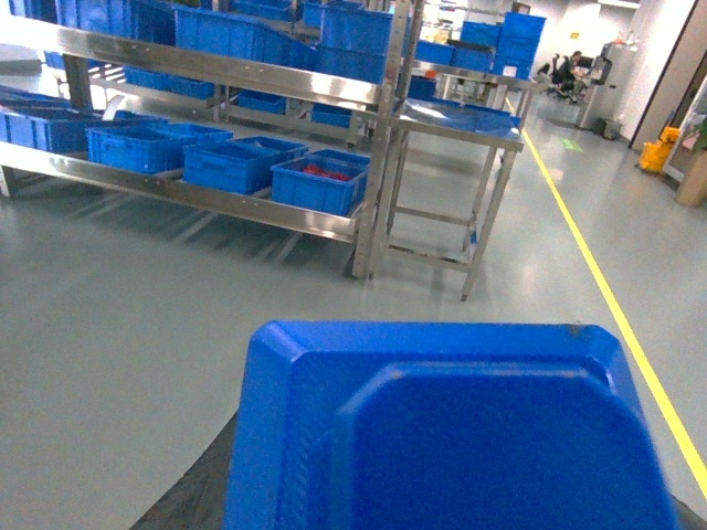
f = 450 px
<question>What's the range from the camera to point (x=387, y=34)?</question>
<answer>1.99 meters</answer>
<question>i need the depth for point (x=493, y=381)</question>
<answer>0.06 meters</answer>
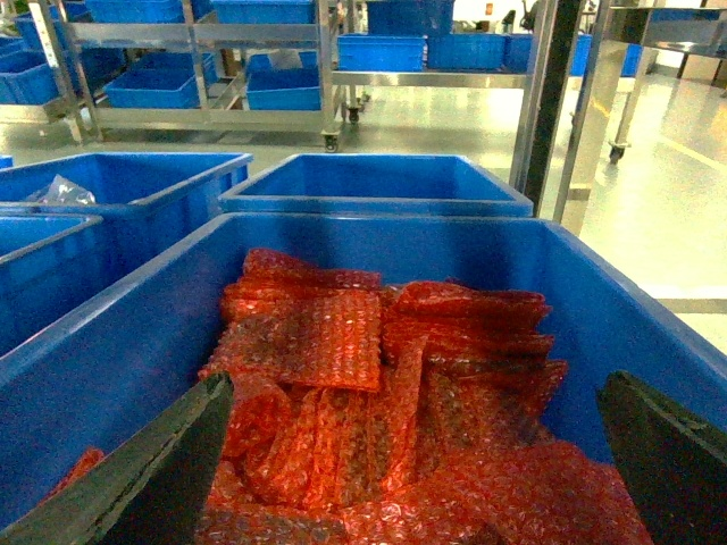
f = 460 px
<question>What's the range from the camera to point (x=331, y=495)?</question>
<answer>0.25 meters</answer>
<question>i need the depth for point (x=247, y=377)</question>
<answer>0.32 meters</answer>
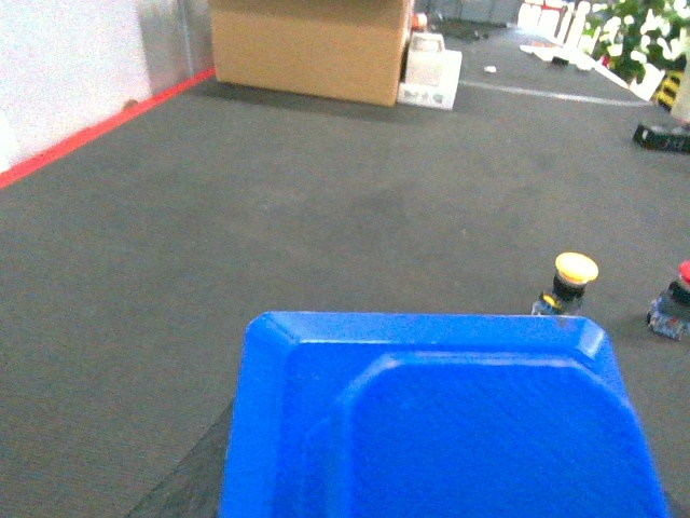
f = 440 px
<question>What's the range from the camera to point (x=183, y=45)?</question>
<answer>1.12 meters</answer>
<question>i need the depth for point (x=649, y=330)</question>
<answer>0.48 meters</answer>
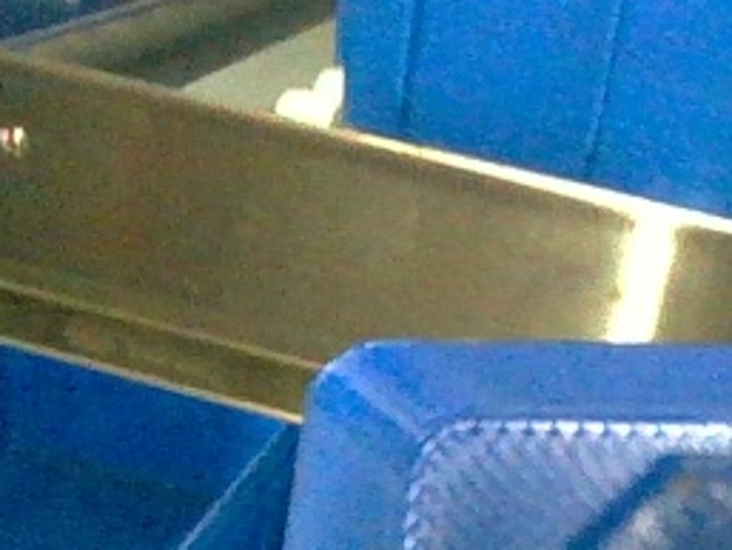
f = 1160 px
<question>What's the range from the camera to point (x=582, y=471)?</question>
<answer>0.07 meters</answer>
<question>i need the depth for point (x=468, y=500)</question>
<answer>0.07 meters</answer>
